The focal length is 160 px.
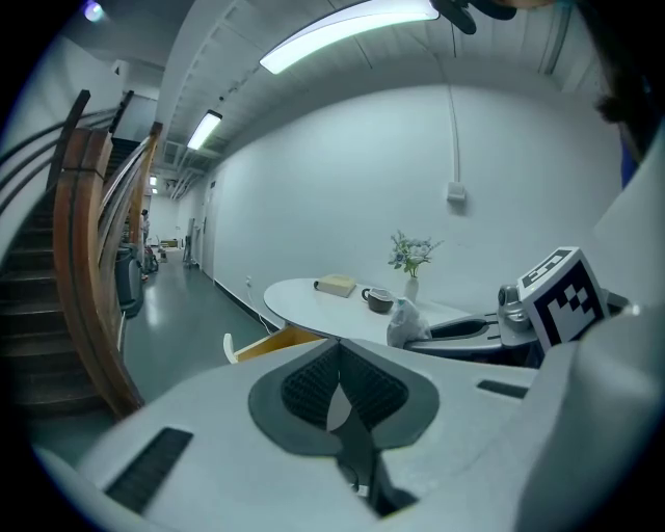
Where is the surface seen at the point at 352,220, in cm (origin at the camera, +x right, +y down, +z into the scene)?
(11.3, -27.4, 96.9)

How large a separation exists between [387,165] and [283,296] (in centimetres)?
92.6

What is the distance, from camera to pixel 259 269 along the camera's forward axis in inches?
59.70

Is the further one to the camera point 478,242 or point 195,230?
point 195,230

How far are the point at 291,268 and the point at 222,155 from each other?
289.9 centimetres

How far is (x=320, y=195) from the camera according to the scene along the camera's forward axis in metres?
1.090

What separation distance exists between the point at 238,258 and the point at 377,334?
1.902 meters

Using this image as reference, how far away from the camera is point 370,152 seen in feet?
2.894

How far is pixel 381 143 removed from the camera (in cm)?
83.9

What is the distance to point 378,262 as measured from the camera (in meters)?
0.896

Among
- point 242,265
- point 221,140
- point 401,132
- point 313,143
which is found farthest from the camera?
point 221,140

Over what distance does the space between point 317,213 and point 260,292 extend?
40.22 inches

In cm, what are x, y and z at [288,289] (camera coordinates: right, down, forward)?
(-20.2, 11.1, 66.0)

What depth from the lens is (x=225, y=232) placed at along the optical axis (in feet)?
6.458

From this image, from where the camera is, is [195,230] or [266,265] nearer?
[266,265]

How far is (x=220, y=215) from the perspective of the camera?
2.086 m

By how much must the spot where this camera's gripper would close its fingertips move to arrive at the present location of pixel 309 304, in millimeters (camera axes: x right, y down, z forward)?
(-100, 93, 434)

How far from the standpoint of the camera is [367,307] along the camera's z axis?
0.598m

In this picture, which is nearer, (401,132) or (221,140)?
(401,132)

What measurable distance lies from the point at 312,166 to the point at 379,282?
101.4 centimetres

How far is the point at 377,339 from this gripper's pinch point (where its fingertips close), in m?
0.333

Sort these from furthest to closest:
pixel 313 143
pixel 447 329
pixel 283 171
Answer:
pixel 283 171 > pixel 313 143 > pixel 447 329

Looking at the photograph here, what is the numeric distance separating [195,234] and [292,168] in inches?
125.22

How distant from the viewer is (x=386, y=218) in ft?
2.829

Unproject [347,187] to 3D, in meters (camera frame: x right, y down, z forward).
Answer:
(0.084, -0.508, 0.977)

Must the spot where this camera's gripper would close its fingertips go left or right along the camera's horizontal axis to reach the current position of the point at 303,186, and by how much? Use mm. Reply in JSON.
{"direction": "left", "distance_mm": 257}

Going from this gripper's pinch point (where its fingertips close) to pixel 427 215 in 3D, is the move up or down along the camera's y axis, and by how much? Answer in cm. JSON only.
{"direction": "up", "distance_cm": 31.1}
